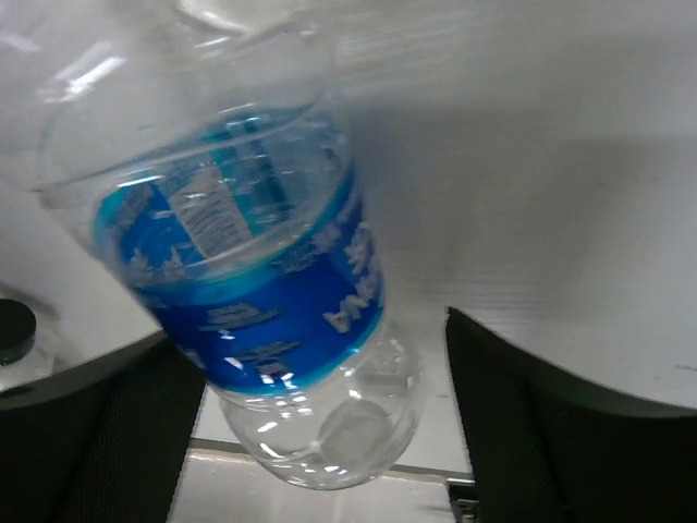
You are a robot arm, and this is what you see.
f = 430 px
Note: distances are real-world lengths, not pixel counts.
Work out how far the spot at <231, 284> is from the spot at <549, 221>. roughly 9 centimeters
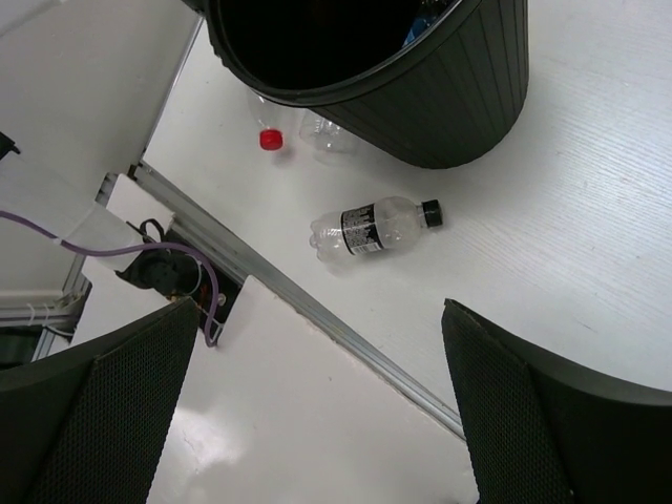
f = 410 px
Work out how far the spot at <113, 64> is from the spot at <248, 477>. roughly 73 centimeters
